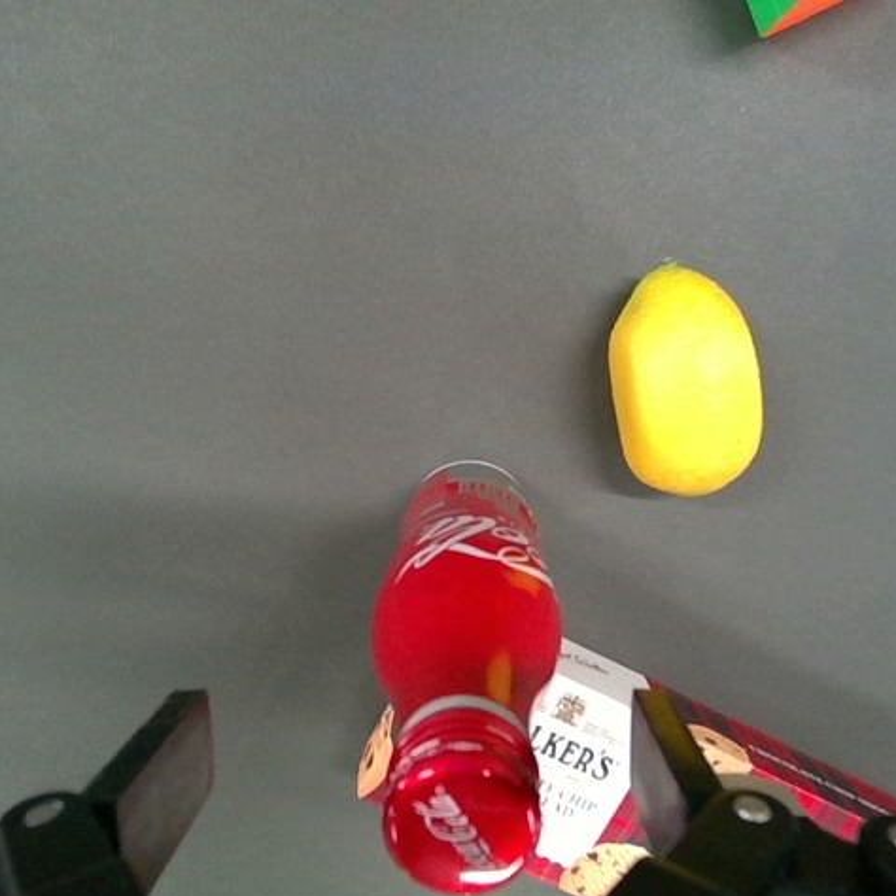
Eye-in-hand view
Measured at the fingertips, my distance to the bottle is 2 cm.
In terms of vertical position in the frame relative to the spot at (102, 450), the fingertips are further down.
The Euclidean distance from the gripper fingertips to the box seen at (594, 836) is 18 cm.
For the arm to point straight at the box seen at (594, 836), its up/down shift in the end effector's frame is 11 cm down.
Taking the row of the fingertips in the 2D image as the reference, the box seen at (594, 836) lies below it.
